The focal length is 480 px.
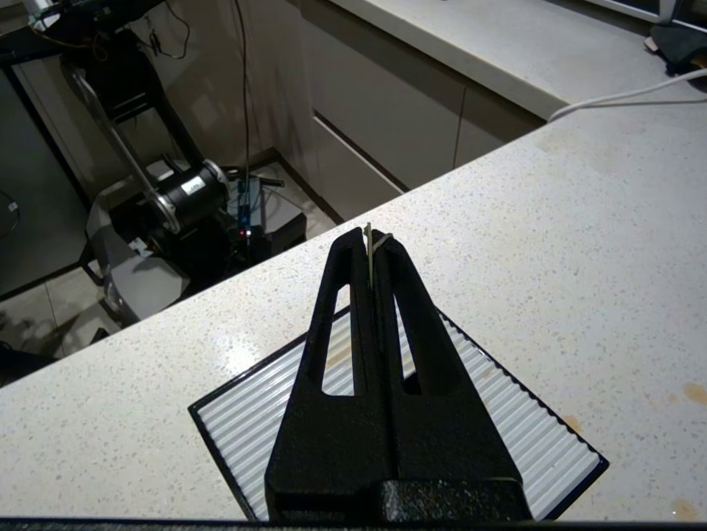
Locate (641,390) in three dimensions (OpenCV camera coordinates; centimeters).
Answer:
(22.5, 9.8, 38.4)

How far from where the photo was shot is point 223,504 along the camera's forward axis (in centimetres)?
33.4

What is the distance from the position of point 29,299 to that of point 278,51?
1173 mm

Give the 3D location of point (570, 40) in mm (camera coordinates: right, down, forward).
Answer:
(340, -353, 774)

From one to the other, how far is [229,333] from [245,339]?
18mm

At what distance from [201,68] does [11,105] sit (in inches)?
22.64

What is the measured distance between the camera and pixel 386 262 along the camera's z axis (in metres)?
0.11

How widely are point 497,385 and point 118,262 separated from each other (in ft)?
4.39

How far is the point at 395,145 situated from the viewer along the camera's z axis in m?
1.13

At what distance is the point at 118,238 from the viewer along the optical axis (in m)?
1.41

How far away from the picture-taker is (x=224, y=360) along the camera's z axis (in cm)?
41.2

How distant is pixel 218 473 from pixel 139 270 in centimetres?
110.3

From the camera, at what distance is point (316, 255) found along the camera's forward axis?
0.49 meters

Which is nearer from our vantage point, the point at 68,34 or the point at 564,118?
the point at 564,118

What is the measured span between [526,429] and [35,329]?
1.70 m

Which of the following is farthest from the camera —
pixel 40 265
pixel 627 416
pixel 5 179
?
pixel 40 265

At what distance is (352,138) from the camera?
1.31 metres

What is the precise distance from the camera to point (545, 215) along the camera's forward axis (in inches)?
20.29

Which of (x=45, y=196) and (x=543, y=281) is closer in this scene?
(x=543, y=281)

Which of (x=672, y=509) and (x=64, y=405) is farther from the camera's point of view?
(x=64, y=405)

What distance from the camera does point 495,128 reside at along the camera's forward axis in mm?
819

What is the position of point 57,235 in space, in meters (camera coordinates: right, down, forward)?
(-1.040, -0.105, 1.632)

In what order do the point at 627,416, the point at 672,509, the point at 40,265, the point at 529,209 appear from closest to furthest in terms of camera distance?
the point at 672,509
the point at 627,416
the point at 529,209
the point at 40,265
